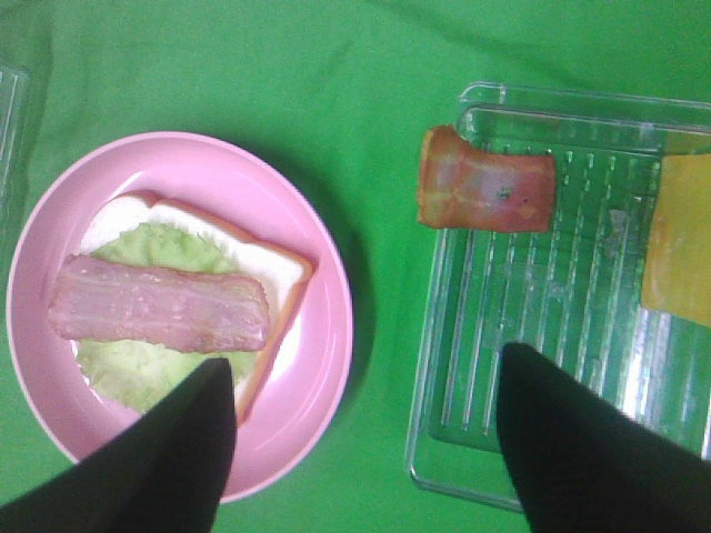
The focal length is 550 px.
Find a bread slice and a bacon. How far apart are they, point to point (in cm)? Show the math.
Bread slice: pixel (282, 271), depth: about 30.6 cm
Bacon: pixel (189, 311), depth: about 30.9 cm
Gap in the image plane: about 5.7 cm
Depth gap = 30.9 - 30.6 = 0.3 cm
Straight-line distance = sqrt(gap in the image plane^2 + depth gap^2) = sqrt(5.7^2 + 0.3^2) = 5.7 cm
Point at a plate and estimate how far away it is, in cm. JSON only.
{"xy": [201, 171], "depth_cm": 33.0}
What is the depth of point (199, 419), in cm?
9.7
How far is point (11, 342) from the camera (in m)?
0.327
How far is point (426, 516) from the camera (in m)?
0.319
